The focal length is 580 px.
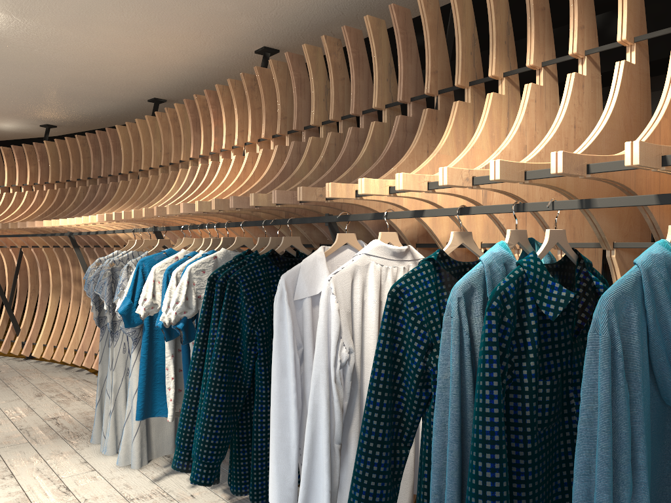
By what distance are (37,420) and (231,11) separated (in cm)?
331

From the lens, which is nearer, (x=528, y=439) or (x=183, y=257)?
(x=528, y=439)

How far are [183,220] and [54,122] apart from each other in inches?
154

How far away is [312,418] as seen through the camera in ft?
6.19

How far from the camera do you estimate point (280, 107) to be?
12.3ft

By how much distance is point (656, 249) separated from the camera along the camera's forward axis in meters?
1.28

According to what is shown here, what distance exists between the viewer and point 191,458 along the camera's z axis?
8.03ft

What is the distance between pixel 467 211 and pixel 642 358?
716 mm

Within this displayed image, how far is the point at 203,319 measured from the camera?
2.51 meters

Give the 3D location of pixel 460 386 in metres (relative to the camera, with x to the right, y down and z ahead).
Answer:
(0.32, 0.37, 1.48)

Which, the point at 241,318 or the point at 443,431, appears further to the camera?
the point at 241,318

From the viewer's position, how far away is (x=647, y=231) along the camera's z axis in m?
2.16

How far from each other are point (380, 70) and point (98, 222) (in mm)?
2593

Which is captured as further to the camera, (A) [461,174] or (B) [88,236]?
(B) [88,236]

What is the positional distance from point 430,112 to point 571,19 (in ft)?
2.44

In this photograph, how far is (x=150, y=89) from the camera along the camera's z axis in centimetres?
543

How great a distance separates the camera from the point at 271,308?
2.48 meters

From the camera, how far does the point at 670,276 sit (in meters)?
1.27

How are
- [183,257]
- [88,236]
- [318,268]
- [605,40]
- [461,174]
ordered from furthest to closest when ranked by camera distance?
[88,236], [605,40], [183,257], [318,268], [461,174]

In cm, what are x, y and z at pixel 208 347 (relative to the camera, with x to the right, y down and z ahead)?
(-53, 44, 242)

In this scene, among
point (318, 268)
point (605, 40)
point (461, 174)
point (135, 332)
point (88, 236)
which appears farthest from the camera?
point (88, 236)

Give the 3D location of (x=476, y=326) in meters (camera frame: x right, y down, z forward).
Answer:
(0.37, 0.22, 1.53)

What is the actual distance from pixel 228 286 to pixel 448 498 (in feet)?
4.15
